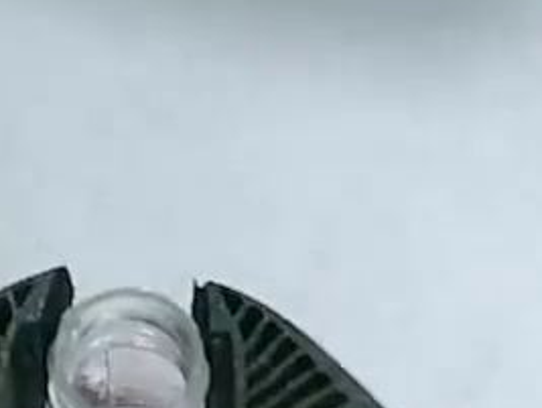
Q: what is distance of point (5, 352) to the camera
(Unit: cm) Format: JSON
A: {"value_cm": 11.5}
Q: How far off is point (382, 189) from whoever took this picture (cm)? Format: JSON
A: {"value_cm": 40.0}
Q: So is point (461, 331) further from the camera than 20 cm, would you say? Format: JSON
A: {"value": true}
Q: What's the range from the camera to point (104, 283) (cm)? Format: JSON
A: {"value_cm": 35.9}
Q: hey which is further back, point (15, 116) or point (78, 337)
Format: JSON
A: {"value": "point (15, 116)"}
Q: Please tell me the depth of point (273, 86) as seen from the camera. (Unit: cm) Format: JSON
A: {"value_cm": 41.9}
